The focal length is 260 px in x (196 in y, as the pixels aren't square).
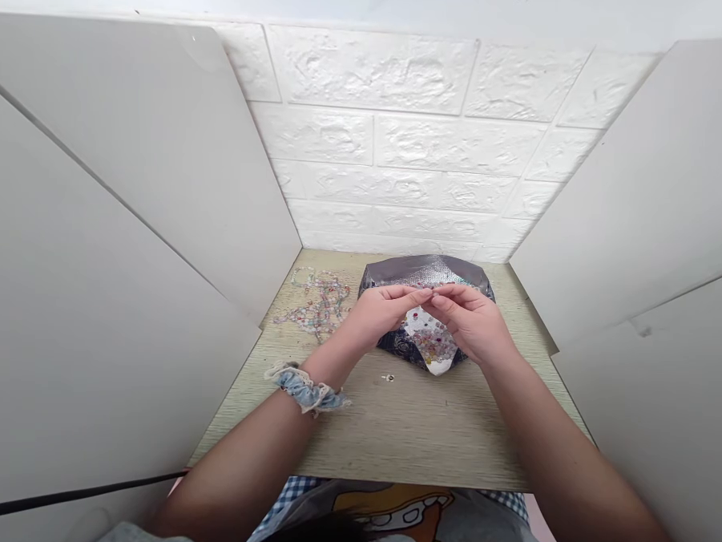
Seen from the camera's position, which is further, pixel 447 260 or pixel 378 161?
pixel 447 260

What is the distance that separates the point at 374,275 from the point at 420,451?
296 millimetres

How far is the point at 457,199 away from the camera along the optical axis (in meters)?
0.364

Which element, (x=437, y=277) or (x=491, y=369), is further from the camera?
(x=437, y=277)

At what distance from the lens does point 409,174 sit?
347mm

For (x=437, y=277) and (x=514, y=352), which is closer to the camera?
(x=514, y=352)

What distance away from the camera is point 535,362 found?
12.52 inches

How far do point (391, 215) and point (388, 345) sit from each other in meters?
0.263

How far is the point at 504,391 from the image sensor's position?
220mm

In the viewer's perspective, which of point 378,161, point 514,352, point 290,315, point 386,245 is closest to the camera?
point 514,352

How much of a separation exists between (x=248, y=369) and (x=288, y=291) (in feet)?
0.497

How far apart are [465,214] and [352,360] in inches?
12.73

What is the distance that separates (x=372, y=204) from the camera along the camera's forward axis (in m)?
0.401

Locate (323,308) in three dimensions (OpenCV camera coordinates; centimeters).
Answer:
(-5.5, 7.3, 38.9)

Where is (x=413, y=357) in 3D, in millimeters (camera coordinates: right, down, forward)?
(65, 141, 306)

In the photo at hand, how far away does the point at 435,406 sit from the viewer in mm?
275

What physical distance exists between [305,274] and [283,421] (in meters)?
0.283

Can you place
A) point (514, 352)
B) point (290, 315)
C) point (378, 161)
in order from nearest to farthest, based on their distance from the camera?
point (514, 352) < point (378, 161) < point (290, 315)

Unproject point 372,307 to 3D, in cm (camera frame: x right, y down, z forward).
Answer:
(1.1, 4.7, 24.9)

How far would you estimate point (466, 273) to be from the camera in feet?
1.394

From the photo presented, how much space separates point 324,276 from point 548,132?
391 millimetres

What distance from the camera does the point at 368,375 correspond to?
0.309 meters

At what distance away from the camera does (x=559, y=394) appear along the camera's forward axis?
0.922 ft
